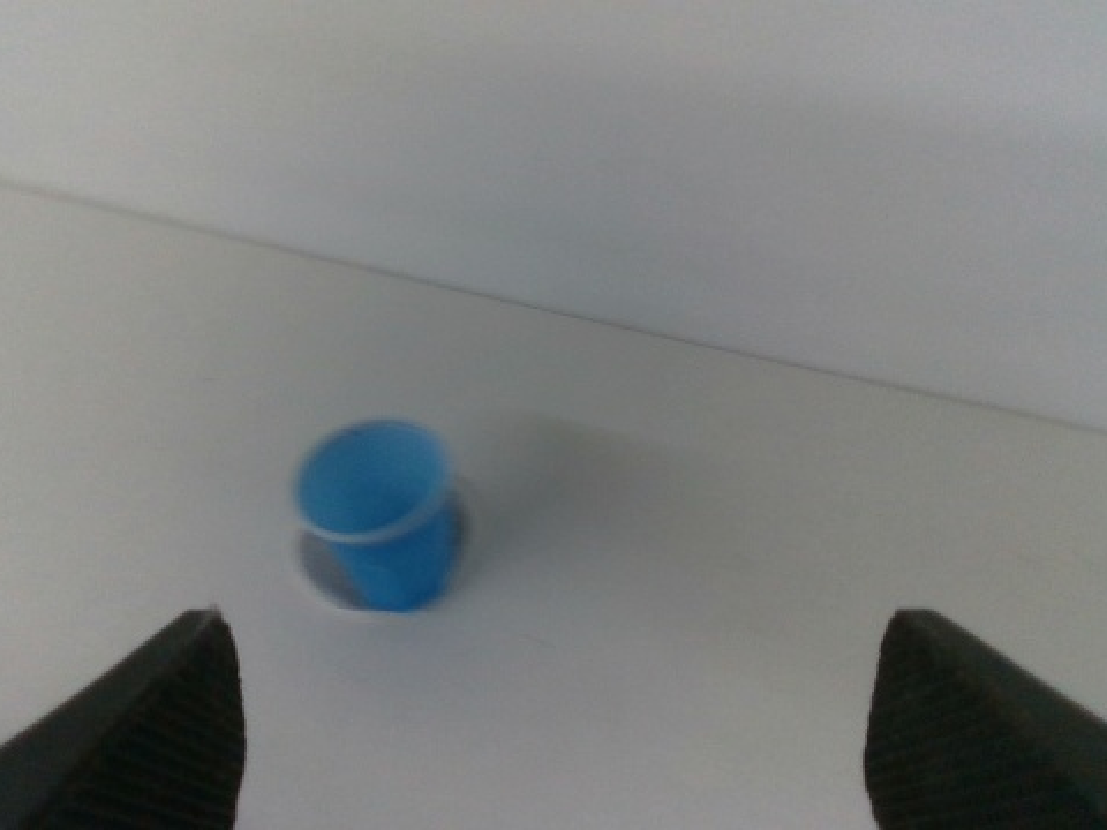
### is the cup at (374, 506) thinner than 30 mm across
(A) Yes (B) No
B

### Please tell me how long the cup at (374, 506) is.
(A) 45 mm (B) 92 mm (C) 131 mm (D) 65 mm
B

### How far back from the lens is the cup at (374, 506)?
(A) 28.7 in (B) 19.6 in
B

